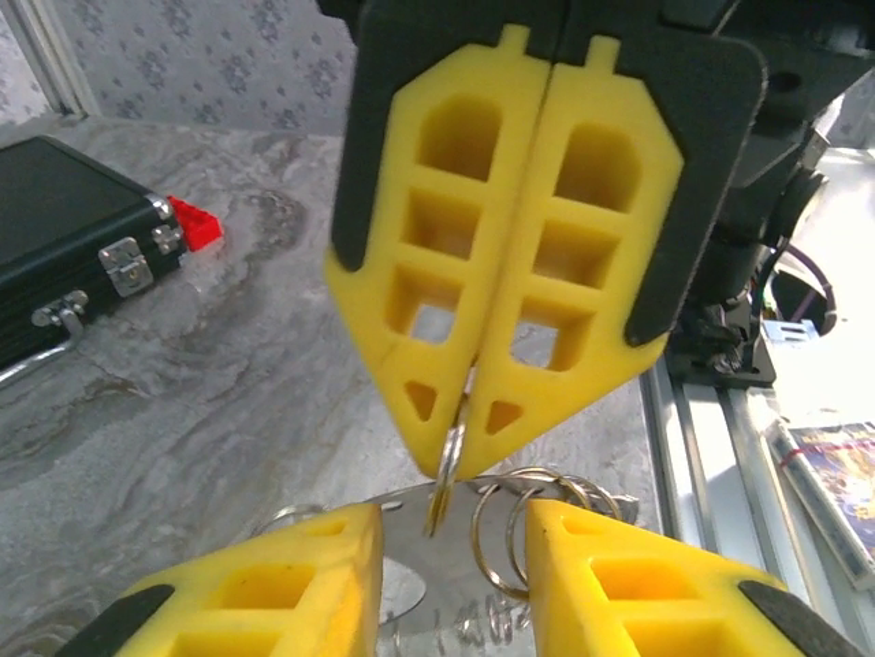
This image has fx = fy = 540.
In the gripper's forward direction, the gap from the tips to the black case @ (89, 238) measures 11.2in.
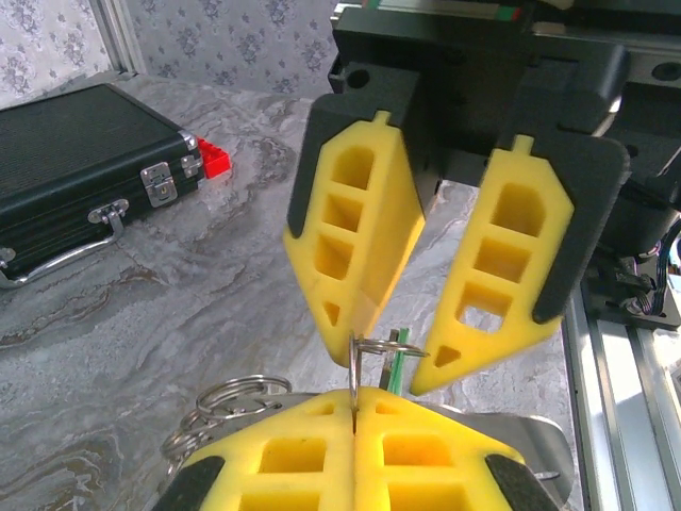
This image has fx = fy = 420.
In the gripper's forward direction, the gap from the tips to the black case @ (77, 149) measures 12.3in.
